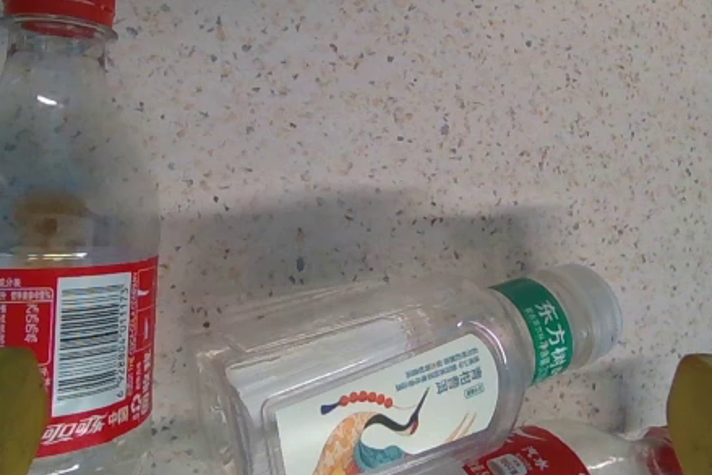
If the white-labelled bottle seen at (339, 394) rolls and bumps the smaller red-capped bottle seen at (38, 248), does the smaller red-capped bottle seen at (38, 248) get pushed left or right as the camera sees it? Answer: left
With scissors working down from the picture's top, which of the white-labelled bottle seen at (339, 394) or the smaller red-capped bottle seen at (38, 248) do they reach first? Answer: the smaller red-capped bottle
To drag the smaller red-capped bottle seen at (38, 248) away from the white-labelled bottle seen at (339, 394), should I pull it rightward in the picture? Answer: no
